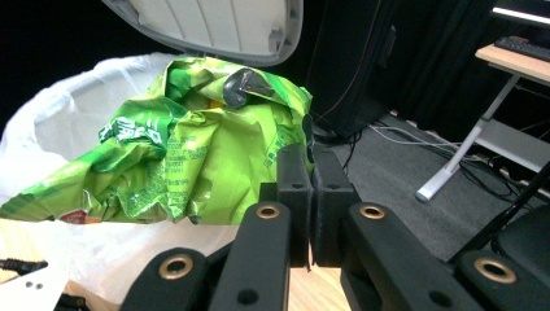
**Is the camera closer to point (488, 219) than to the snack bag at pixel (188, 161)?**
No

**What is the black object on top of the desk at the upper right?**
a keyboard

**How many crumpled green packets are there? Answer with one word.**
One

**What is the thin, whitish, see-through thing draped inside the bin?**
a plastic bin liner

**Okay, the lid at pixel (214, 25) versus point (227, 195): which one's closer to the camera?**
Point (227, 195)

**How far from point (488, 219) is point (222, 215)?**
Roughly 1708 millimetres

